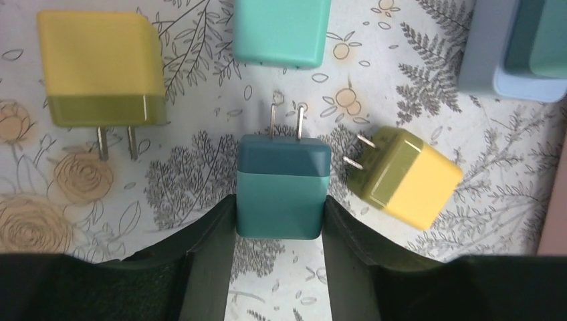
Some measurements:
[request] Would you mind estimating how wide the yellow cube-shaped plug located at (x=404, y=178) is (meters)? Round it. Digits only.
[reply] 0.05
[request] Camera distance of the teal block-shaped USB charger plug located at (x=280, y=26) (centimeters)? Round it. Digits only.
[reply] 12
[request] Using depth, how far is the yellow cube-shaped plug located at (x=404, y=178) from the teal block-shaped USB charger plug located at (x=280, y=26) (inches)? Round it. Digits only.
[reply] 4
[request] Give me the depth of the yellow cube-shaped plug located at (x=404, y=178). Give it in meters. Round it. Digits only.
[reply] 0.14
